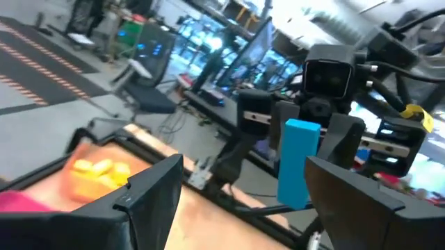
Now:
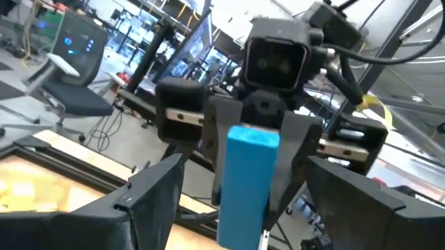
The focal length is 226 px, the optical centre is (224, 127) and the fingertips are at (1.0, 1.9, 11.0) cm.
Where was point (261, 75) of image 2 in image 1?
[316, 86]
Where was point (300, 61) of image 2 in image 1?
[347, 76]
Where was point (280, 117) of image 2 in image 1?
[329, 117]
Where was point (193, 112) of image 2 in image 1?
[263, 114]
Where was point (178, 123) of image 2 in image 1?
[251, 121]
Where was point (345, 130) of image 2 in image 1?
[386, 130]
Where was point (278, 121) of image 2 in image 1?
[328, 120]
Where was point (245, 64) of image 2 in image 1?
[304, 78]
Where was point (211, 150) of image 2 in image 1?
[275, 142]
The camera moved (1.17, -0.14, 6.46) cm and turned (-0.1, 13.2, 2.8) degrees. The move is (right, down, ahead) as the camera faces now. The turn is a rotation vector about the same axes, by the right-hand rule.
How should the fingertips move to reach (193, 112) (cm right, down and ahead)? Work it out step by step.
In image 1: (263, 114)
Lens distortion: small
With the camera's turn undone = (263, 114) rotated by (0.1, -13.2, -2.8) degrees = (210, 113)
Disparity in x = 210 - 193 = 17 px
Pixels from centre = 210 - 224 = -14 px
Depth = (focal length × move right - pixels from centre × move ahead) / disparity = (226 × 1.17 - (-14) × 6.46) / 17 = (264.42 - (-90.44)) / 17 = 354.86 / 17 = 20.9 cm
Right of the camera = (x - centre x) × depth / focal length = (193 - 224) × 20.9 / 226 = -2.9 cm
Down from the camera = (y - centre y) × depth / focal length = (112 - 127) × 20.9 / 226 = -1.4 cm
From the fingertips = (right, down, depth) - fingertips = (-2.9, -1.4, 20.9) - (1.0, 1.9, 11.0) = (-3.9, -3.3, 9.9) cm
Between the fingers? no
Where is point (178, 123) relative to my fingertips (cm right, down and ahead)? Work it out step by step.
In image 1: (251, 121)
Lens distortion: small
With the camera's turn undone = (251, 121) rotated by (0.1, -13.2, -2.8) degrees = (198, 121)
Disparity in x = 198 - 178 = 20 px
Pixels from centre = 198 - 224 = -26 px
Depth = (focal length × move right - pixels from centre × move ahead) / disparity = (226 × 1.17 - (-26) × 6.46) / 20 = (264.42 - (-167.96)) / 20 = 432.38 / 20 = 21.6 cm
Right of the camera = (x - centre x) × depth / focal length = (178 - 224) × 21.6 / 226 = -4.4 cm
Down from the camera = (y - centre y) × depth / focal length = (123 - 127) × 21.6 / 226 = -0.4 cm
From the fingertips = (right, down, depth) - fingertips = (-4.4, -0.4, 21.6) - (1.0, 1.9, 11.0) = (-5.4, -2.3, 10.6) cm
Between the fingers? no
